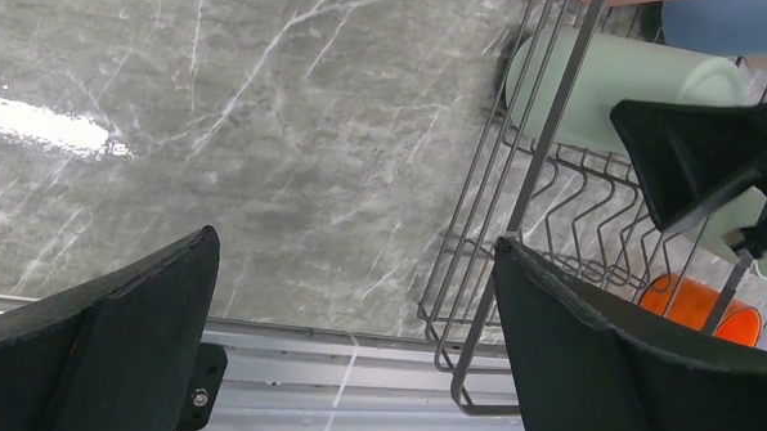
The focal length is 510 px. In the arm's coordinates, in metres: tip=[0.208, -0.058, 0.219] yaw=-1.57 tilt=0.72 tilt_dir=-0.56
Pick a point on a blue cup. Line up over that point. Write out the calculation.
Blue cup: at (732, 23)
Where the gripper would land: (235, 127)
Error right in the image ~ 0.353 m
Error up in the image ~ 0.073 m
Image right, in the arm's axes = (cos(yaw), sin(yaw)) = (cos(-1.57), sin(-1.57)) = (0.001, -1.000)
Image up, in the arm's axes = (-sin(yaw), cos(yaw)) = (1.000, 0.001)
Move = error right * image right + error up * image up = 0.353 * (0.001, -1.000) + 0.073 * (1.000, 0.001) = (0.073, -0.353) m
New position = tip + move = (0.208, -0.058) + (0.073, -0.353) = (0.281, -0.411) m
Distance to move = sqrt(0.073**2 + (-0.353)**2) = 0.360 m
Lined up before moving (within 0.02 m)? 0.360 >= 0.02, so no
